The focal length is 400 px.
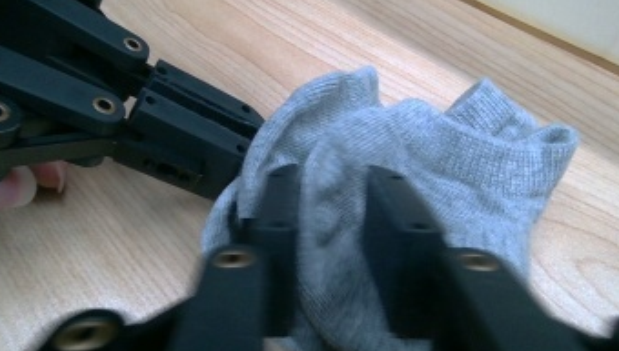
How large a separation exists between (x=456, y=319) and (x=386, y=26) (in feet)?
0.490

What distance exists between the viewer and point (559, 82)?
0.157 metres

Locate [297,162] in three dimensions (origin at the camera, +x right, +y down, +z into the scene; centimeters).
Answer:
(-0.3, -0.3, 9.8)

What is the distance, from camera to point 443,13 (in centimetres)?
18.2

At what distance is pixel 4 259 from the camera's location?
0.120m

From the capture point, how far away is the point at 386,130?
3.88 inches

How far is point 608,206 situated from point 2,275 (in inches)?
7.52

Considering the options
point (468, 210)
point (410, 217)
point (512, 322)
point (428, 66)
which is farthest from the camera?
point (428, 66)

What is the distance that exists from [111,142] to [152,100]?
15 millimetres

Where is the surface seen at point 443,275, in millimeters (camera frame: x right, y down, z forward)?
(22, 17, 66)

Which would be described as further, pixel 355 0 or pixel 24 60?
pixel 355 0

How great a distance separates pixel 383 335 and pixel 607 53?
0.147 m

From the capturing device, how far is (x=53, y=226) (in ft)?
0.414

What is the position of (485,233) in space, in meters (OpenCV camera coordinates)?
(0.040, 0.013, 0.091)

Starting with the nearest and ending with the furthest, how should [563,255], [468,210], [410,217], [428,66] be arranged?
[410,217] → [468,210] → [563,255] → [428,66]

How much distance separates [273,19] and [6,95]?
12.5 cm

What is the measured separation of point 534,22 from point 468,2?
1.22 inches

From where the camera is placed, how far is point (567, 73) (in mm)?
160

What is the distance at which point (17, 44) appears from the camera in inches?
4.16

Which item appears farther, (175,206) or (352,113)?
(175,206)

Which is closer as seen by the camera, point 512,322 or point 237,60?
point 512,322

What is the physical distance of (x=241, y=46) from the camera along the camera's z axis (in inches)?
6.83

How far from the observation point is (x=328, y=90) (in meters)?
0.099
